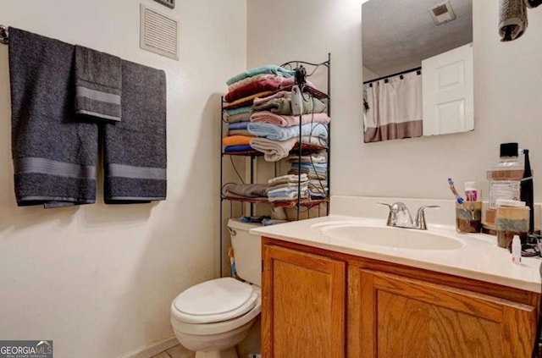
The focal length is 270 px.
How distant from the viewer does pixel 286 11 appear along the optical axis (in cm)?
168

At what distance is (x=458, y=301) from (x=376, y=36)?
116 cm

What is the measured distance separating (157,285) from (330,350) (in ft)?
3.50

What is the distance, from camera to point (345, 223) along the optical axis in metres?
1.18

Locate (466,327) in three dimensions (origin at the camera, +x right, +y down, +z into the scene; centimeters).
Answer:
(43, 33, 59)

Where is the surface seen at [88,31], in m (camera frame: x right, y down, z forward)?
(-0.86, -0.69, 1.26)

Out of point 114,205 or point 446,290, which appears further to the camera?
point 114,205

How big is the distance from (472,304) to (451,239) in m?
0.36

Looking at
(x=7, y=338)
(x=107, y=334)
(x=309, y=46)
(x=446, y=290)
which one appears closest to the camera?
(x=446, y=290)

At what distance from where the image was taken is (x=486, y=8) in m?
0.99

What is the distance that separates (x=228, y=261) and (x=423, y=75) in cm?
151

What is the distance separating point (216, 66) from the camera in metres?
1.75

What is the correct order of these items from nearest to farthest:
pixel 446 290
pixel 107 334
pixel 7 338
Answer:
pixel 446 290, pixel 7 338, pixel 107 334

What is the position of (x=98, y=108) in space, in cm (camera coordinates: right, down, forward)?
(-75, -31, 117)

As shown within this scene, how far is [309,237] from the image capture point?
0.89m

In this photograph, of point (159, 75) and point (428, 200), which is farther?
point (159, 75)

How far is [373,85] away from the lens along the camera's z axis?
1273mm

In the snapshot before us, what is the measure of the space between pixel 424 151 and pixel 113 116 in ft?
4.54

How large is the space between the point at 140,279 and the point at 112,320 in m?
0.21

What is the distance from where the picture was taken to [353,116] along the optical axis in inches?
53.8

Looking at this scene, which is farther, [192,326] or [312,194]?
[312,194]

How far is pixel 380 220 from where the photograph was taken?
1.21 m

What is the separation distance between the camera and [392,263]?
70 cm
